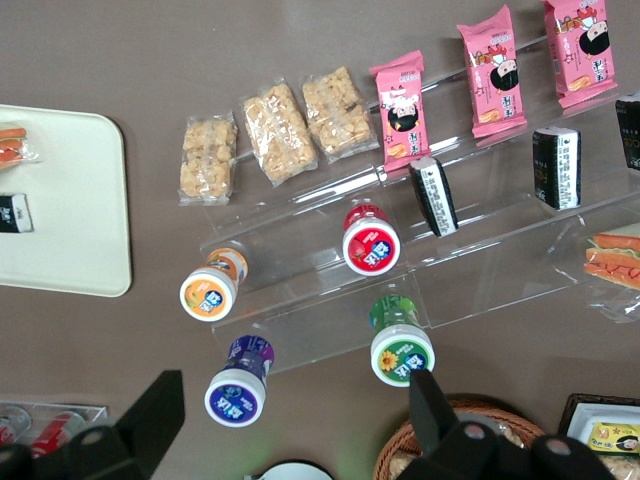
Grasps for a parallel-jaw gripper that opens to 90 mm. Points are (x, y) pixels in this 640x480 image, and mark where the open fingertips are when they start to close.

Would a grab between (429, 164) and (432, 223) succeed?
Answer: No

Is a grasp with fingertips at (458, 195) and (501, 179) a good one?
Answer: No

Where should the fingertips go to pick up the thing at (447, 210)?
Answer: [[407, 203], [455, 185]]

